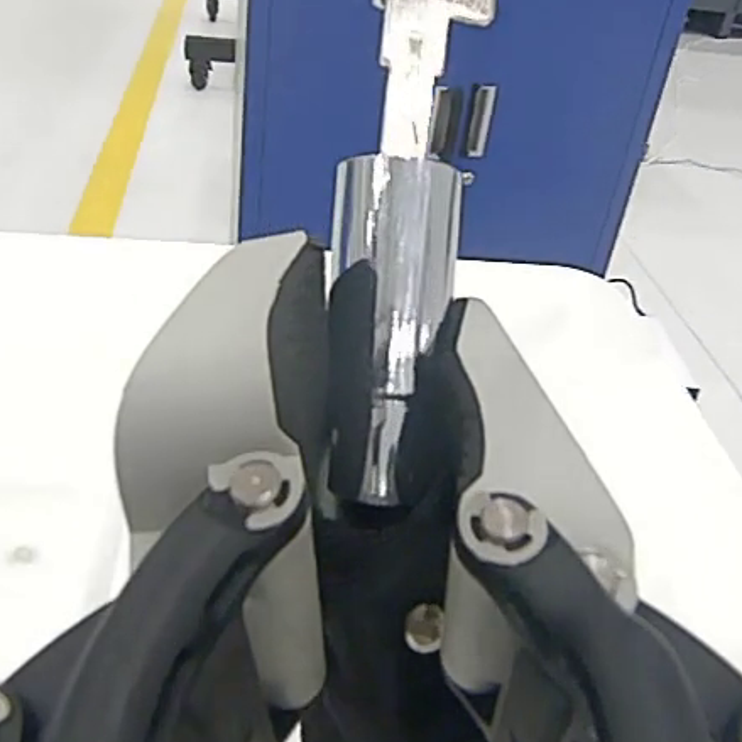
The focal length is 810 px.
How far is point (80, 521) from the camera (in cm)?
36.2
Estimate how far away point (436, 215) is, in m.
0.118
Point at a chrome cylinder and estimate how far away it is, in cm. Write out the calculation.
Location: (398, 208)
Opposite edges: (377, 502), (401, 158)
Size in pixels = √((401 - 377)² + (502 - 158)²) = 345 px
Actual size ≈ 4.9 cm
Depth = focal length · actual size / size in pixels = 810 · 4.9 / 345 = 11.5 cm
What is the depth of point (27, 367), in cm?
49.9
